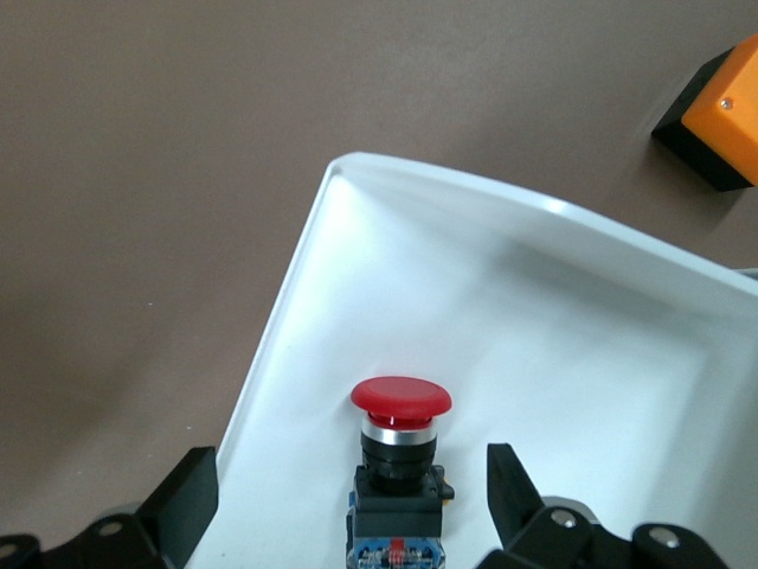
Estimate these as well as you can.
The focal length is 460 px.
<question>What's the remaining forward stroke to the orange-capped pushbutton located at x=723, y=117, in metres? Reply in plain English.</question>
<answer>The along-axis distance from the fingertips to the orange-capped pushbutton located at x=723, y=117 works out to 0.147 m.</answer>
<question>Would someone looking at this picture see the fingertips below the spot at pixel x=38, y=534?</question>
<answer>No.</answer>
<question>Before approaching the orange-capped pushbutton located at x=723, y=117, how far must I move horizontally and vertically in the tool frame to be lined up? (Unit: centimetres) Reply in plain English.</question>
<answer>Aligning the claw with the orange-capped pushbutton located at x=723, y=117 in the tool frame takes 23.3 cm right and 15.3 cm up.</answer>
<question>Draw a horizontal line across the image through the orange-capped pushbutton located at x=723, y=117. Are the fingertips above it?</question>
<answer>No.</answer>
